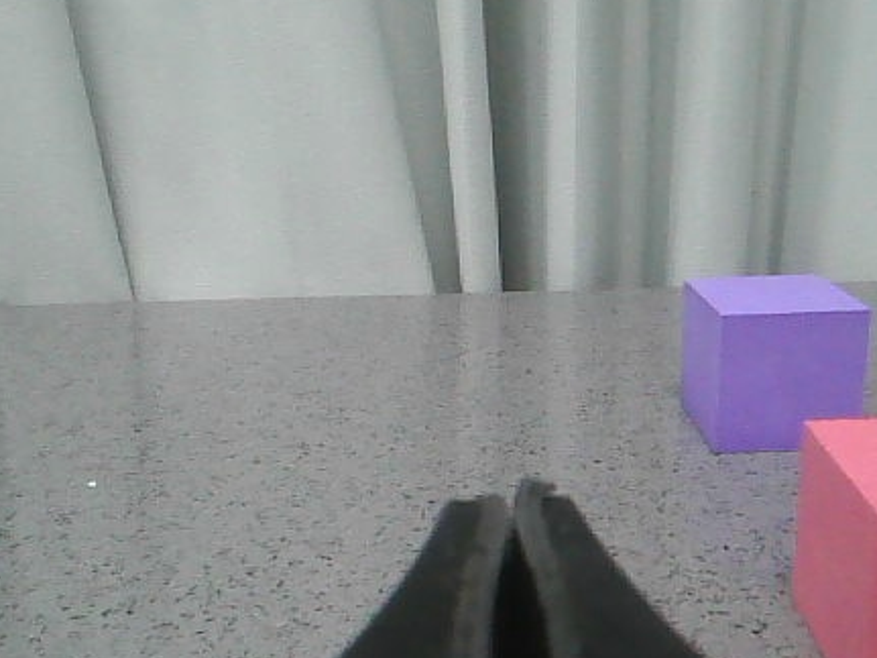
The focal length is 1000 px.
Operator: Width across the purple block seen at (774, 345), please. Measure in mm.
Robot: 80 mm
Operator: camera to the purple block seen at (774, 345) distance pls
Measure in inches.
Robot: 15.6 in
